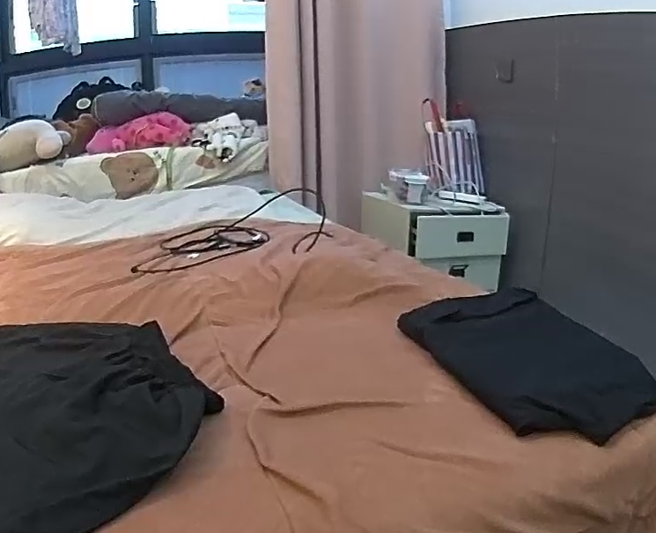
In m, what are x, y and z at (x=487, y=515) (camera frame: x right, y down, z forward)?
(0.144, 0.209, 0.433)

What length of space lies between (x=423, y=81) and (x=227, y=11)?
120.3 cm

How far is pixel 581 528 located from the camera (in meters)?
0.453

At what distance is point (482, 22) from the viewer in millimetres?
1941

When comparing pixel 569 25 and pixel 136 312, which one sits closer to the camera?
pixel 136 312

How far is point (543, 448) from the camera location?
20.08 inches

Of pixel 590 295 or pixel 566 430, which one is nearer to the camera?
pixel 566 430

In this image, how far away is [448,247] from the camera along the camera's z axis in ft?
6.044

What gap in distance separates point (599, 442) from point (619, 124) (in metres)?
1.206

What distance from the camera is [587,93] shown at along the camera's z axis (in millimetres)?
1497

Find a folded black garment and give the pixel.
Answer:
(533, 364)

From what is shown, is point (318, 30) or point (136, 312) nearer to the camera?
point (136, 312)

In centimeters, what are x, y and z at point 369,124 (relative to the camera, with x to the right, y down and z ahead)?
(15.9, -53.3, 202.4)

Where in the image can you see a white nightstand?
(440, 232)

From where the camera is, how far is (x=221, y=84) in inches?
106.77

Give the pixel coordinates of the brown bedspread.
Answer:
(365, 456)

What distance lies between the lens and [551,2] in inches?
62.22

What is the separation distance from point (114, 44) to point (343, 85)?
4.183ft

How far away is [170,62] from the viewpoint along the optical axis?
2.599 meters

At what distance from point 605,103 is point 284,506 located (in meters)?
1.495
